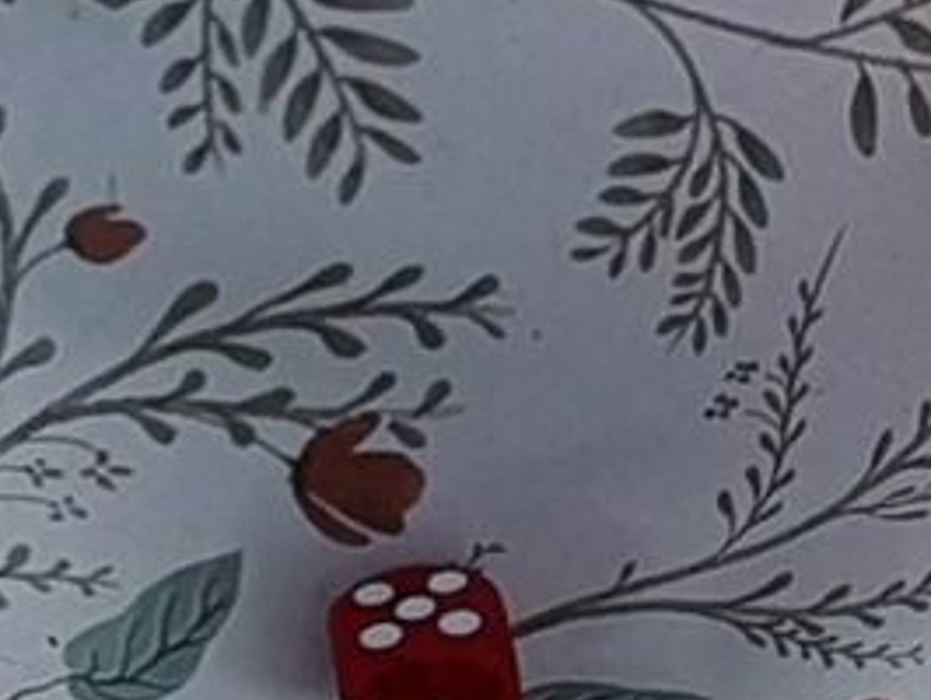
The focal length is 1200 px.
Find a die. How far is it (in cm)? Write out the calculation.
Pixel: (421, 635)
Edge pixels: (341, 691), (515, 666)
Apparent size = √((515 − 341)² + (691 − 666)²) = 176 px
Physical size ≈ 1.5 cm
Depth = focal length × physical size / apparent size = 1200 × 1.5 / 176 = 10.2 cm
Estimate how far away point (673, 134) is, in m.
0.102
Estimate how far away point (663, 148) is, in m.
0.102
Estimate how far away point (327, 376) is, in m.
0.106
